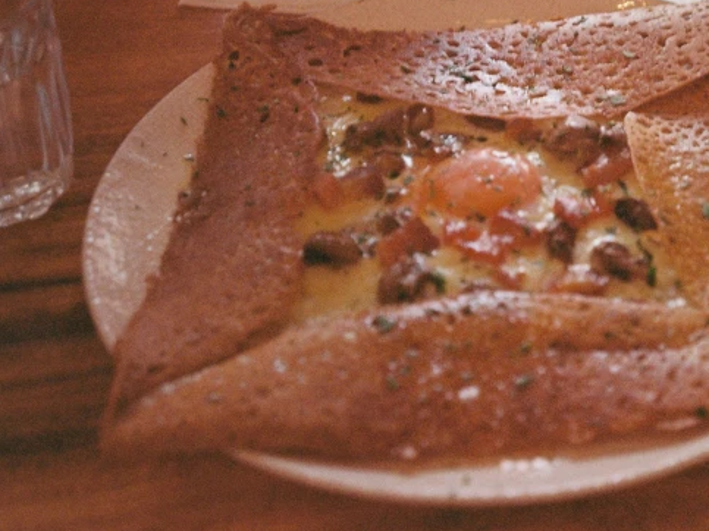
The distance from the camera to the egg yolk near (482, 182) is 524mm.
